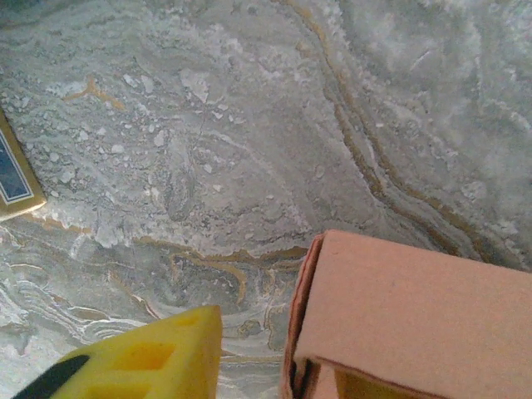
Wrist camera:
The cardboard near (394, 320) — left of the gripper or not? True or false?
false

